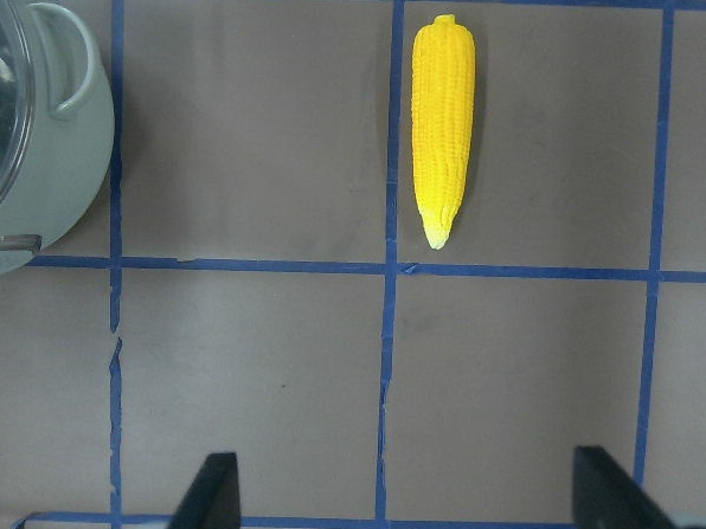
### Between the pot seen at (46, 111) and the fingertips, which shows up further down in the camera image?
The fingertips.

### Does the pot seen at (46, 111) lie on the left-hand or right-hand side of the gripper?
left

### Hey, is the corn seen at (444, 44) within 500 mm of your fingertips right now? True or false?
True.

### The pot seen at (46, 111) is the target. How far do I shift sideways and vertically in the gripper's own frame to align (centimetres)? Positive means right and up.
-21.8, 13.6

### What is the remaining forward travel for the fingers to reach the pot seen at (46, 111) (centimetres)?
20.9

